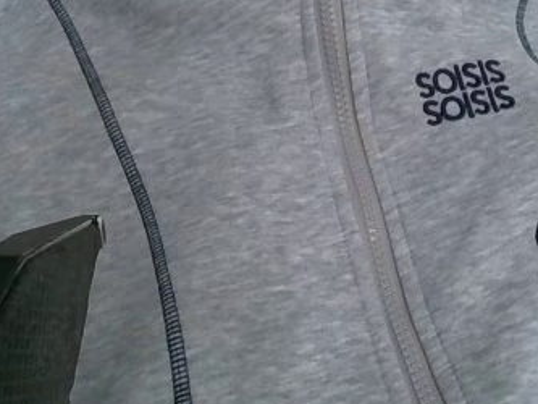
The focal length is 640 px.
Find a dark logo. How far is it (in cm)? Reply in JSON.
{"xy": [466, 94], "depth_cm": 29.0}
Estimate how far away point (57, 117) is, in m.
0.282
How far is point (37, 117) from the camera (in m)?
0.283
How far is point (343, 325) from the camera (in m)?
0.231
